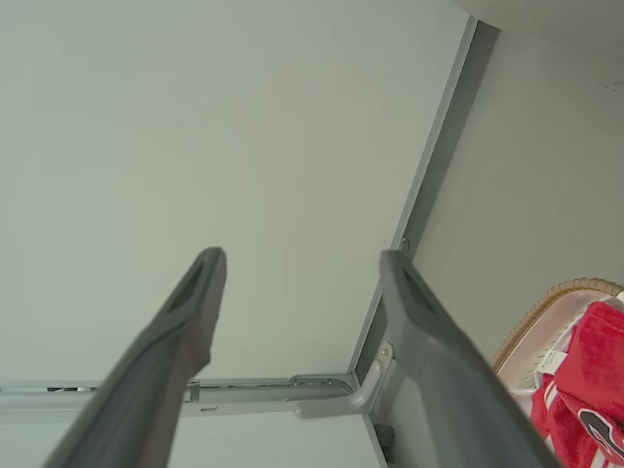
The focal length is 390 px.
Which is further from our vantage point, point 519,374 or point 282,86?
point 282,86

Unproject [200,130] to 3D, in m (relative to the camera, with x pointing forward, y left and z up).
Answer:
(0.648, 0.189, 0.176)

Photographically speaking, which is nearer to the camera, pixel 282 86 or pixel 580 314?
pixel 580 314

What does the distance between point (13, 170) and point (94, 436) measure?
73.1cm

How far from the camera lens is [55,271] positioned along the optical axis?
28.16 inches

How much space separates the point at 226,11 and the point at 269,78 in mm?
116

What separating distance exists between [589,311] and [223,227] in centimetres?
57.9

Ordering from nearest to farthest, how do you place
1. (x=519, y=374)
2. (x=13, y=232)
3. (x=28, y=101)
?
(x=519, y=374), (x=28, y=101), (x=13, y=232)

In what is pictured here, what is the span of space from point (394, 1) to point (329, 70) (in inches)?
5.63

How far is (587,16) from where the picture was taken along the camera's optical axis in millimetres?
241

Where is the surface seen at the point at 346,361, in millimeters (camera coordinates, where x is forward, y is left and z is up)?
(1017, -87, -330)

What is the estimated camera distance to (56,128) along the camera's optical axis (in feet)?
1.95

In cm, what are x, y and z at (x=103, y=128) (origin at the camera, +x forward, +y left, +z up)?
(61.2, 34.2, 17.4)

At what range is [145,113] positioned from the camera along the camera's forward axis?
61.5 centimetres

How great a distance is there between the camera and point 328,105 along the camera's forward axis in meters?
0.67

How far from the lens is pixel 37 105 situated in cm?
57.2

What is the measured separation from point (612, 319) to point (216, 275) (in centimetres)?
40.0

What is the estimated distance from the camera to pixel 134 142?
63.4 centimetres

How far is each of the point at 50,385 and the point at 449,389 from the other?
1.05 meters

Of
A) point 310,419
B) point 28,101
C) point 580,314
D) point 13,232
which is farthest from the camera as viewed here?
point 310,419

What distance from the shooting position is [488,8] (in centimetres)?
32.6

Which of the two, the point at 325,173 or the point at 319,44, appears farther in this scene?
the point at 325,173

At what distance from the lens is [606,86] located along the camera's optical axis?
0.50m
